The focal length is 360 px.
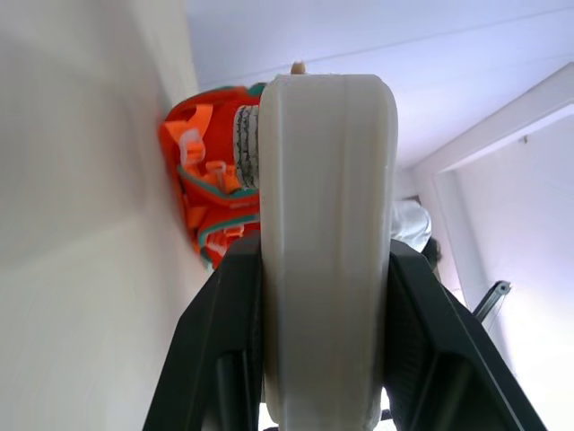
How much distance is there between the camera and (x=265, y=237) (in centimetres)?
7.0

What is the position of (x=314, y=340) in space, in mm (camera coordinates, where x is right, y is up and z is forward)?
(5, -25, 70)

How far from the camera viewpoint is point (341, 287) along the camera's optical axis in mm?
68

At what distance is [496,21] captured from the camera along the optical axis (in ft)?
2.763

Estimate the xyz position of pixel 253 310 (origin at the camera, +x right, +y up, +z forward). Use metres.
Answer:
(-0.006, -0.016, 0.060)

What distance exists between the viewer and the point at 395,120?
0.223ft

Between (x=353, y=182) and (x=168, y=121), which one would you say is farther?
(x=168, y=121)

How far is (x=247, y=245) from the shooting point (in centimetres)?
7.9

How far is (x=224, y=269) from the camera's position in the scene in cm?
7.0

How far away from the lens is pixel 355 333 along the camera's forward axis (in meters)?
0.069

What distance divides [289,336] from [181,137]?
22.6 cm

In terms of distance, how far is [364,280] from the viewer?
6.8 cm

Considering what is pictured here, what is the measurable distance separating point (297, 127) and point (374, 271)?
31mm

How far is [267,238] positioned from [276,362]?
0.085 ft

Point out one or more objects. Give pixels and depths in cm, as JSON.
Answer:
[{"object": "box", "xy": [327, 233], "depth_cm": 6.7}]

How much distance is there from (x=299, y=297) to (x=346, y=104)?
38 mm

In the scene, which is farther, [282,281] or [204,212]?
[204,212]
